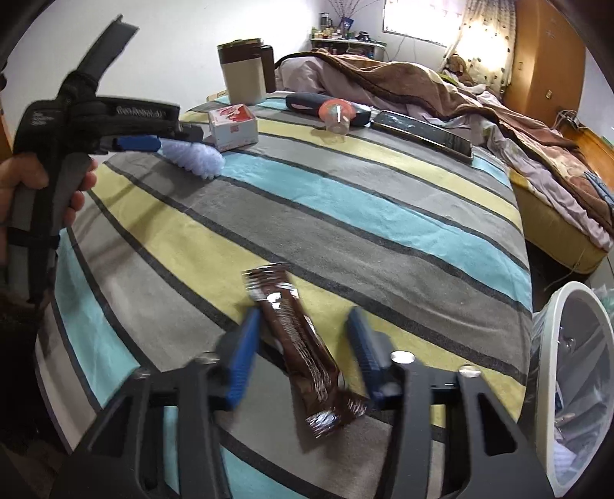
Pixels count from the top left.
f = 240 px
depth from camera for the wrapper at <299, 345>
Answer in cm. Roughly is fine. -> It's 11 centimetres away.
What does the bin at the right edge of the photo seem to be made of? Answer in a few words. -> White plastic
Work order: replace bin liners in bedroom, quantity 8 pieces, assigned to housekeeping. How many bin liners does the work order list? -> The work order lists 8 pieces.
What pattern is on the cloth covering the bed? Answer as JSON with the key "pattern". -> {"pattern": "stripes"}
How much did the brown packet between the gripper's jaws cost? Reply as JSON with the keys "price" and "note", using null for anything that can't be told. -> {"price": null, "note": "The photo doesn't show what the packet cost."}
